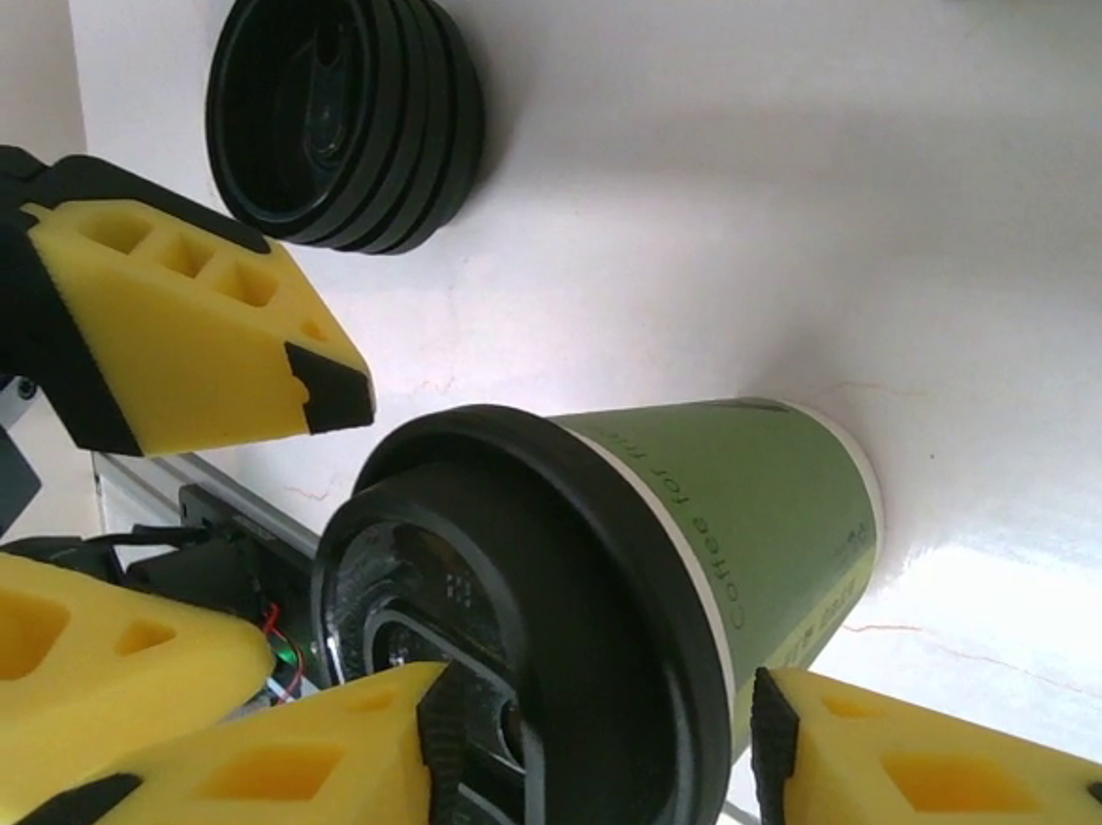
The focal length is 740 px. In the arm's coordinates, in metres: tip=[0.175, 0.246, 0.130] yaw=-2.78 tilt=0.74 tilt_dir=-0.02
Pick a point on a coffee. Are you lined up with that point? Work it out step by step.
Coffee: pixel (640, 551)
Spot straight below the gripper: (631, 684)
Gap right in the picture: about -0.005 m
Gap up in the picture: about 0.016 m
Picture right, in the arm's axes = (cos(yaw), sin(yaw)) = (cos(-2.78), sin(-2.78)) = (-0.935, -0.354)
Picture up, in the arm's axes = (-sin(yaw), cos(yaw)) = (0.354, -0.935)
Move = gap right * picture right + gap up * picture up = -0.005 * (-0.935, -0.354) + 0.016 * (0.354, -0.935) = (0.010, -0.013) m
Goal = tip + move = (0.175, 0.246) + (0.010, -0.013) = (0.185, 0.233) m
Distance to move = sqrt(0.010^2 + (-0.013)^2) = 0.016 m
Lined up (within 0.02 m)? 0.016 < 0.02, so yes
